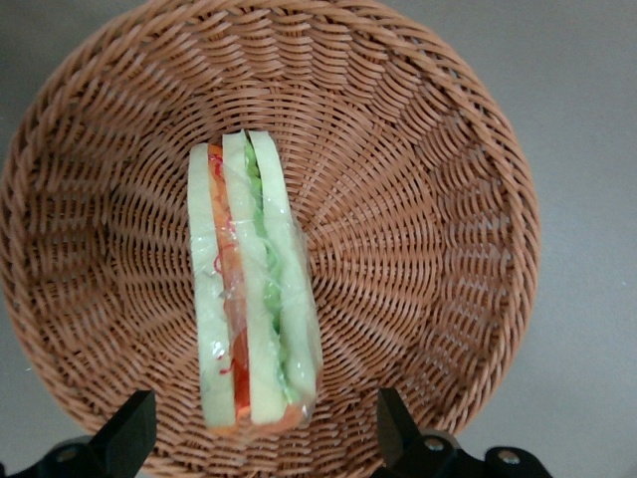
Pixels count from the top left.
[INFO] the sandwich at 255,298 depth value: 0.159m
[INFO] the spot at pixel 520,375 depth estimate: 0.287m
